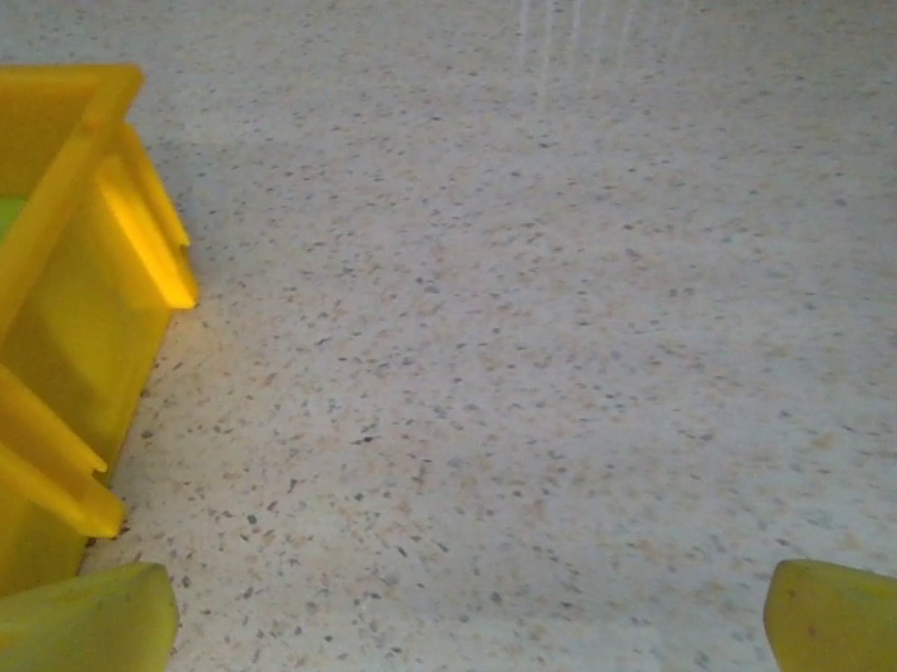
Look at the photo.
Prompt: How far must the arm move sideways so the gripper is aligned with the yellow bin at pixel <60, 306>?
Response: Left: 10.8 centimetres

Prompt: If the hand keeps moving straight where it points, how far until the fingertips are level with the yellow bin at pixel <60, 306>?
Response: 8.0 centimetres

